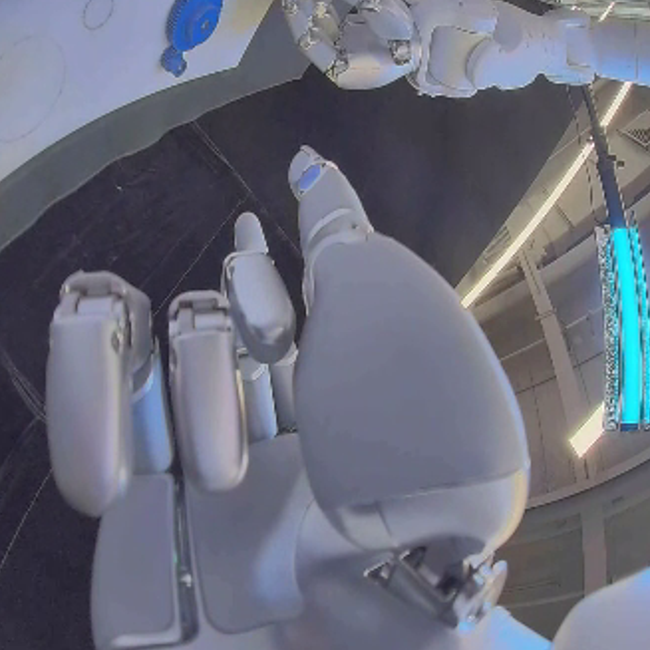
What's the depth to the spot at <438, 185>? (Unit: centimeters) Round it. 108 cm
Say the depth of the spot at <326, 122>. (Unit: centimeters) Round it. 90 cm
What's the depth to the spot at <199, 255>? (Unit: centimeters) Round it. 75 cm
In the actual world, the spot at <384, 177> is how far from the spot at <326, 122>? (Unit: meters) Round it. 0.31 m
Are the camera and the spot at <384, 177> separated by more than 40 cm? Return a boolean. True
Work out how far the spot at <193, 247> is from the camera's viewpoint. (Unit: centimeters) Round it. 73 cm
